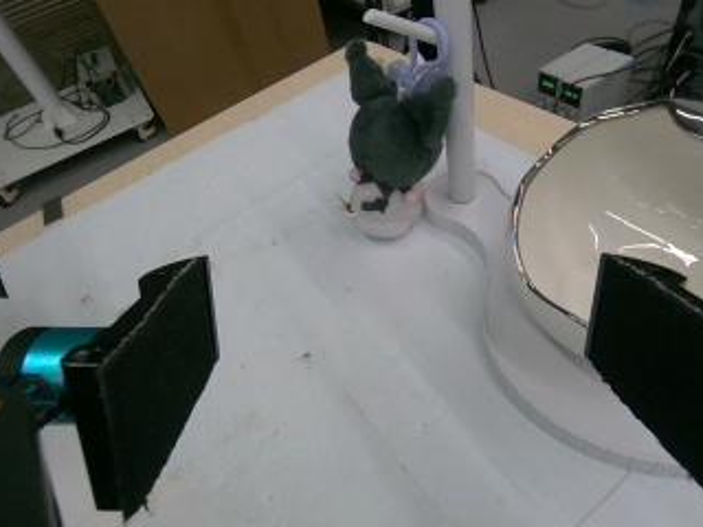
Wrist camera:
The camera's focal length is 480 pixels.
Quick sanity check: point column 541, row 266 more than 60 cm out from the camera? no
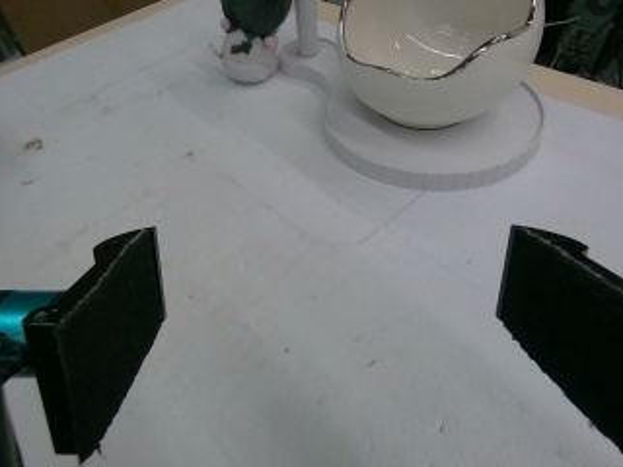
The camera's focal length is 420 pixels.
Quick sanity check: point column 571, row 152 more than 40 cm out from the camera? no
